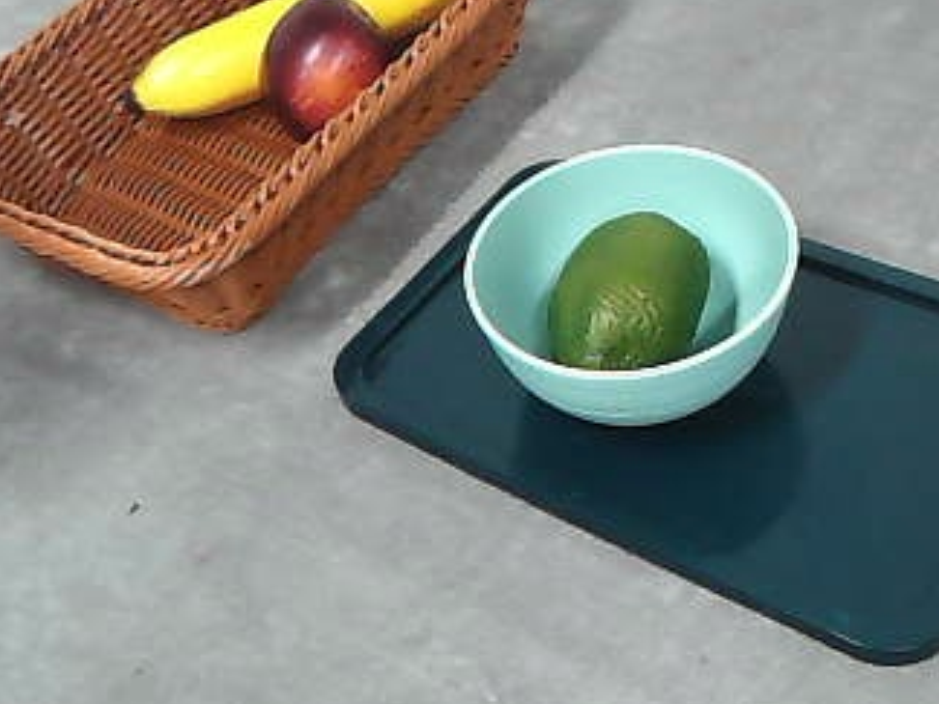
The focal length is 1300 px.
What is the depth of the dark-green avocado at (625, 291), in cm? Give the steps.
Actual size ≈ 5.8 cm
Edges: (552, 291), (708, 291)
Size in the image = 708 − 552 = 156 px
Depth = focal length × actual size ÷ size in the image = 1300 × 5.8 ÷ 156 = 48.3 cm
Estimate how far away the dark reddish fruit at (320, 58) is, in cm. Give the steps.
Actual size ≈ 5.4 cm
Edges: (275, 103), (364, 15)
Size in the image = √((364 − 275)² + (103 − 15)²) = 125 px
Depth = focal length × actual size ÷ size in the image = 1300 × 5.4 ÷ 125 = 56.2 cm
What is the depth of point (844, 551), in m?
0.445
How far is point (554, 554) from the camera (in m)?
0.467
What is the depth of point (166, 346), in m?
0.561
